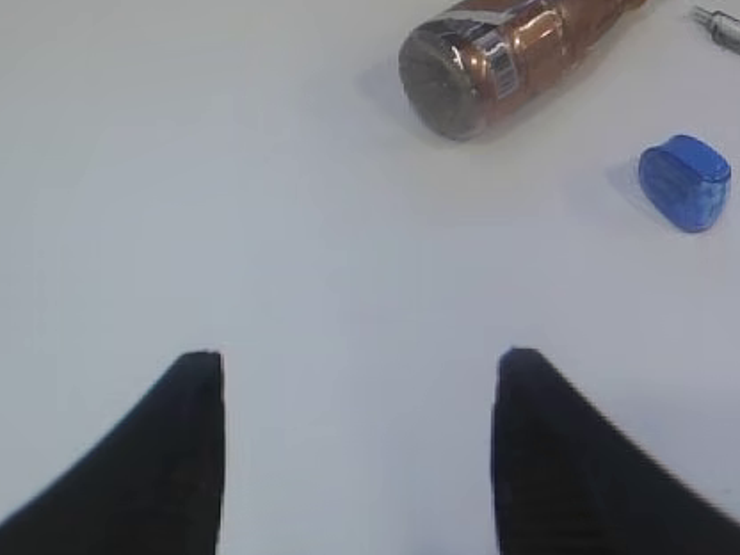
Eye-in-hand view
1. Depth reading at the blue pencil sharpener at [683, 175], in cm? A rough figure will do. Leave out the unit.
38
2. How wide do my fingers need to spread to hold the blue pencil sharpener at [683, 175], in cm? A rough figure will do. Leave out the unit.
4
